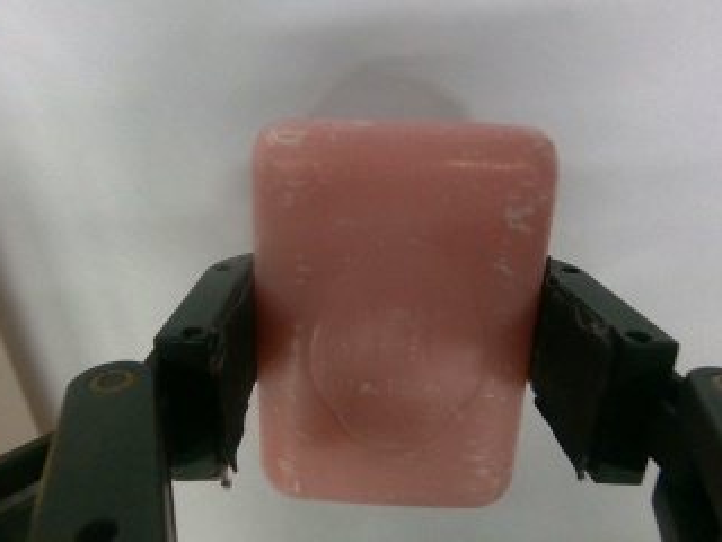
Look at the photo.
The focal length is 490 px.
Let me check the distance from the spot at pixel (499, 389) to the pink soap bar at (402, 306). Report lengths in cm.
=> 2.3
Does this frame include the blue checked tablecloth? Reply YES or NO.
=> NO
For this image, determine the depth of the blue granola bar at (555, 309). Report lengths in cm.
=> Can't see any blue granola bar
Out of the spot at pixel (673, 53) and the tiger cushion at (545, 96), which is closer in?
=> Tiger cushion not visible
